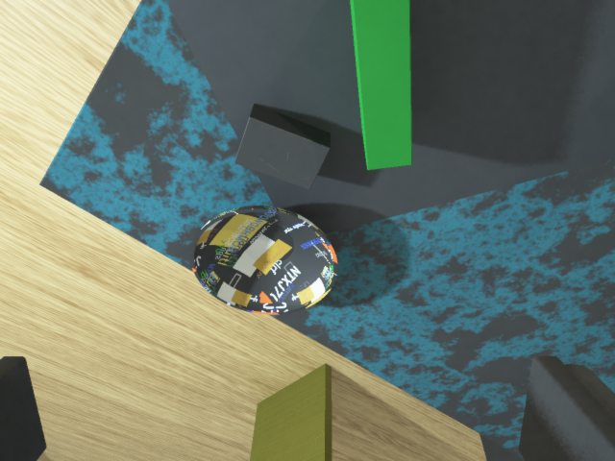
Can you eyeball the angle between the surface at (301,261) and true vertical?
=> 63 deg
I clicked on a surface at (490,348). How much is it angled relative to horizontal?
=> 0 deg
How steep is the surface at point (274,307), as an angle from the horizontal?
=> 65 deg
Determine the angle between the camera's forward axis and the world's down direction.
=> 40 deg
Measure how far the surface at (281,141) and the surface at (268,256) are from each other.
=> 18.1cm
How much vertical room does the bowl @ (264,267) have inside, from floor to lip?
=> 4.0cm
